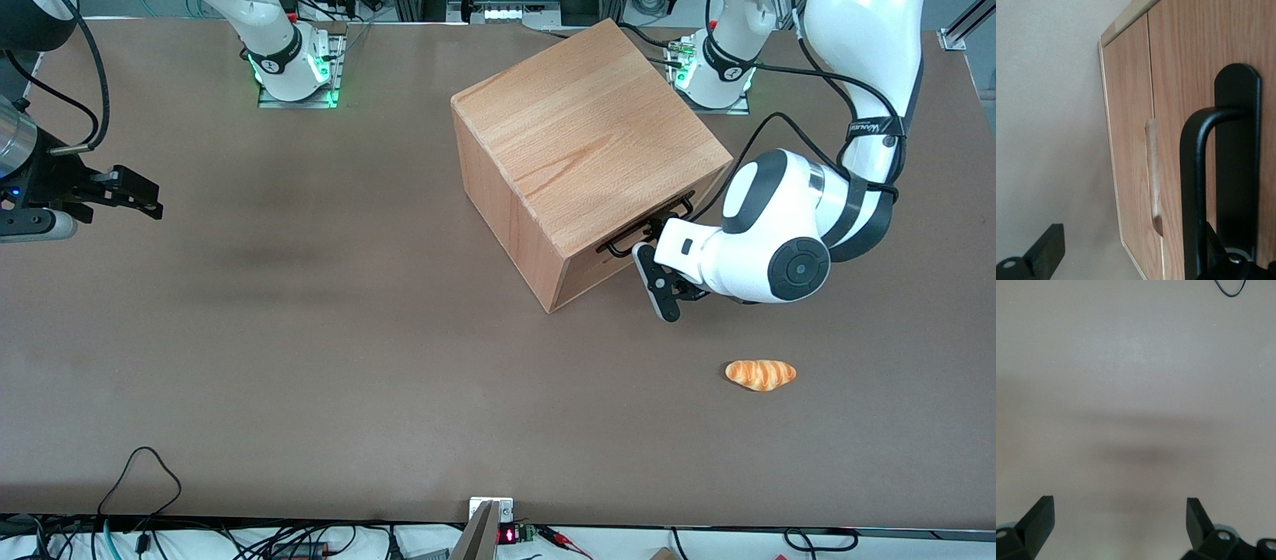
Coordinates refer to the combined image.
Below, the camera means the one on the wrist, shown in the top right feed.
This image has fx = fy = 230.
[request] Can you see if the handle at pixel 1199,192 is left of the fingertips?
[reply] no
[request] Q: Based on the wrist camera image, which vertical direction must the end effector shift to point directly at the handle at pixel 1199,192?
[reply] Move the hand up.
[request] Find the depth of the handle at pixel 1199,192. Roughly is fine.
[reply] I'd estimate 11 centimetres.
